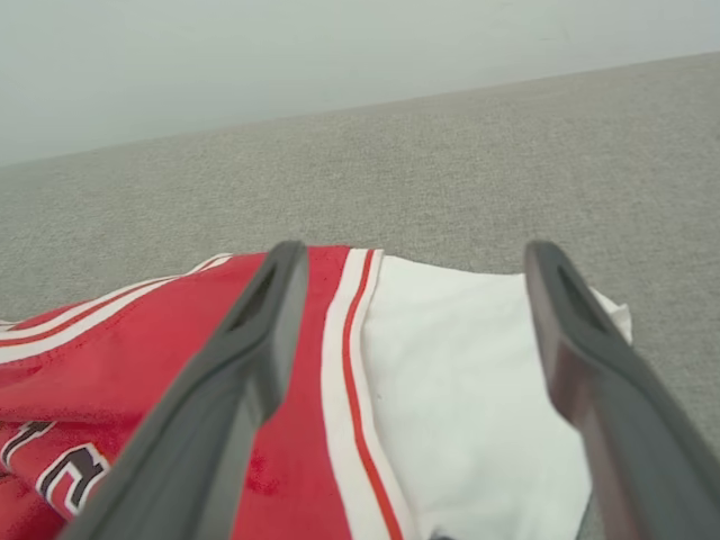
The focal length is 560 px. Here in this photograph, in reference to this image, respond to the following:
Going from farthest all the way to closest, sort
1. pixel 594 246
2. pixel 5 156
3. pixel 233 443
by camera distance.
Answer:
pixel 5 156, pixel 594 246, pixel 233 443

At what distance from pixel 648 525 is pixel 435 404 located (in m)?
0.16

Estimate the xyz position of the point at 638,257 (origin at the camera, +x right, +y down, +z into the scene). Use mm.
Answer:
(135, -6, 256)

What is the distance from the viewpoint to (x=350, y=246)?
0.30m

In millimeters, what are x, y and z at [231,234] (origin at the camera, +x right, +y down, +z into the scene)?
(-77, -22, 341)

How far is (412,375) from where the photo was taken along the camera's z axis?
0.23 m

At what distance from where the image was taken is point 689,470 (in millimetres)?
65

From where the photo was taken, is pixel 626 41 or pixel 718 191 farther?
pixel 626 41

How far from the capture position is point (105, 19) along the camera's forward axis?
589mm

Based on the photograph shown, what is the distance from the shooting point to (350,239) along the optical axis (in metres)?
0.31

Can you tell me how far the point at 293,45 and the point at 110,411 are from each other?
1.568 ft

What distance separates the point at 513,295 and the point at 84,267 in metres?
0.26

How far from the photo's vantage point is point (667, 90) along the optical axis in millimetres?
367

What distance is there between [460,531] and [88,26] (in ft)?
2.06

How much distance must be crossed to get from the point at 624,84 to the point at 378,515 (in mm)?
355

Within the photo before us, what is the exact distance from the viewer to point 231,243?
333 millimetres

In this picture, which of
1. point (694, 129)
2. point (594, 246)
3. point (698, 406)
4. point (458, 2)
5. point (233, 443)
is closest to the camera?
point (233, 443)

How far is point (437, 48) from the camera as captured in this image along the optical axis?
575mm

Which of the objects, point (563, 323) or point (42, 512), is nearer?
point (563, 323)

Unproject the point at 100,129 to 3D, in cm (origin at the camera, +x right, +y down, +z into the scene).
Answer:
(-31.4, -17.2, 68.3)

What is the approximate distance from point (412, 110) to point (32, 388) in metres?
0.32

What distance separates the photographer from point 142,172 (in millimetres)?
437
